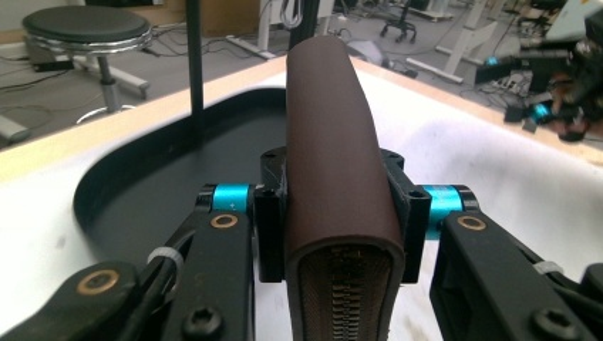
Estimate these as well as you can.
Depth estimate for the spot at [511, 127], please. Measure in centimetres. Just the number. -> 50.4
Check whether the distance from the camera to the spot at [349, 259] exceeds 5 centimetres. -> Yep.
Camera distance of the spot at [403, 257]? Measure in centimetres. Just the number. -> 7.8
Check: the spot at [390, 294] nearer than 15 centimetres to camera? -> Yep.
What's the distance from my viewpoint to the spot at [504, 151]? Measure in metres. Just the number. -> 0.430
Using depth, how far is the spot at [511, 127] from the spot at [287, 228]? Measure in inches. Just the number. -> 21.8
